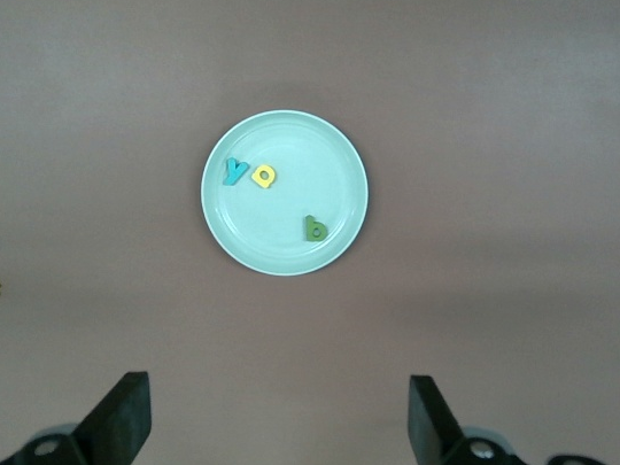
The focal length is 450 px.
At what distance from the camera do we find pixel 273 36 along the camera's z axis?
51.5cm

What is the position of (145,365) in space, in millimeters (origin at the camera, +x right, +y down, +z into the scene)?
(-222, 179, 601)

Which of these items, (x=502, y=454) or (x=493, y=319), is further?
(x=493, y=319)

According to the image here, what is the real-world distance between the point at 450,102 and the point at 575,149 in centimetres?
16.9

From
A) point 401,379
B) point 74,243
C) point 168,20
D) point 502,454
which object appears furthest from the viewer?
point 401,379

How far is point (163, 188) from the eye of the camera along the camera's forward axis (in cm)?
55.2

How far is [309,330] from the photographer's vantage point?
59.0 centimetres

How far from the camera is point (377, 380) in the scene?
60.5cm

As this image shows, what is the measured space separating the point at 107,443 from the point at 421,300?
1.655ft

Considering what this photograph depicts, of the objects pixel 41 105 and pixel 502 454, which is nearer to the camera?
pixel 502 454

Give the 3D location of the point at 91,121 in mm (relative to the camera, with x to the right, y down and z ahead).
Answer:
(-265, -135, 534)

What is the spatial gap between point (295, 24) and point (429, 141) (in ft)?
0.695

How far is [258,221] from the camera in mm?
556

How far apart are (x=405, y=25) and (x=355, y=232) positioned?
250 millimetres

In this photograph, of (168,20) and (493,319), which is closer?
(168,20)

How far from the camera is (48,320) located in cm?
58.7

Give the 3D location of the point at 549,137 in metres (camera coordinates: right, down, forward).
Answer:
(0.295, -0.117, 0.539)

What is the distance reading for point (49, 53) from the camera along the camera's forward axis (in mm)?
518

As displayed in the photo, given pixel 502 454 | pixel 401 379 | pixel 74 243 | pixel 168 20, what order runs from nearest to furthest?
pixel 502 454 < pixel 168 20 < pixel 74 243 < pixel 401 379

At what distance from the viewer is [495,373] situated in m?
0.603

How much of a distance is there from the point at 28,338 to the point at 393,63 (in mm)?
589

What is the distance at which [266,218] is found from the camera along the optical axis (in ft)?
1.823

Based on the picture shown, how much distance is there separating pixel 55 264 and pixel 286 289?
11.77 inches
